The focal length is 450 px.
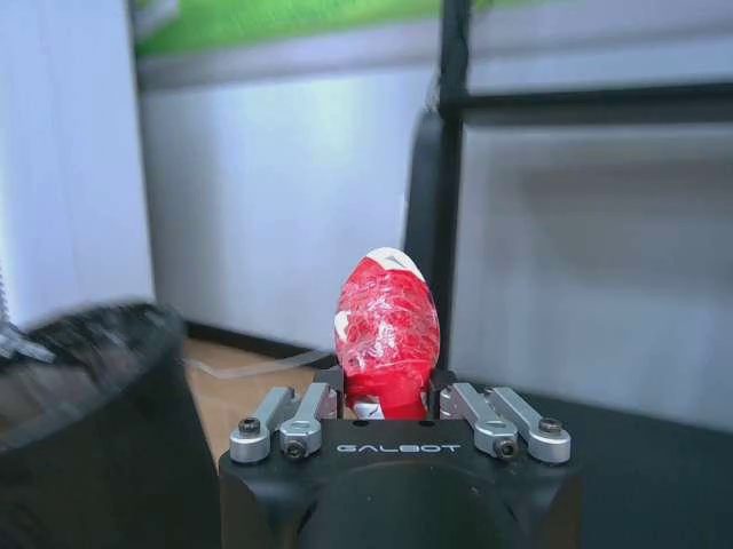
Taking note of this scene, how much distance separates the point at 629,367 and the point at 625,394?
0.05 metres

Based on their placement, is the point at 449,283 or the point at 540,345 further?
the point at 540,345

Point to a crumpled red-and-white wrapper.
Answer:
[388, 324]

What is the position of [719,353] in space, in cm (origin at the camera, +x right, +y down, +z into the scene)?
(59.6, 12.6, 73.7)

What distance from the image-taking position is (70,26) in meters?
0.75

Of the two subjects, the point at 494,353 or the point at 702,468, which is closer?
the point at 702,468

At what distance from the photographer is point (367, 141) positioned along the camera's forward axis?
938 millimetres

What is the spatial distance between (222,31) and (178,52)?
153 mm

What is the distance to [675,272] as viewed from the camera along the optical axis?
29.18 inches

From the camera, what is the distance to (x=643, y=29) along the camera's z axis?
692 millimetres

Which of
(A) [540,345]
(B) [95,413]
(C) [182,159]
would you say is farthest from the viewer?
(C) [182,159]

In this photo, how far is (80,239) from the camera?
811 mm

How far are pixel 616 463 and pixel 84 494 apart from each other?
0.67 metres

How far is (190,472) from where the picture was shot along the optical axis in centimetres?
36.5

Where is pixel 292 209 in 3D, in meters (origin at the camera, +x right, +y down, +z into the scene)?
(-0.162, -0.163, 1.059)

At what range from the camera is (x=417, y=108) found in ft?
2.87

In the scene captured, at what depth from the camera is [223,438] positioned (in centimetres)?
84.3

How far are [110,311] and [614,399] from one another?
83.6 centimetres
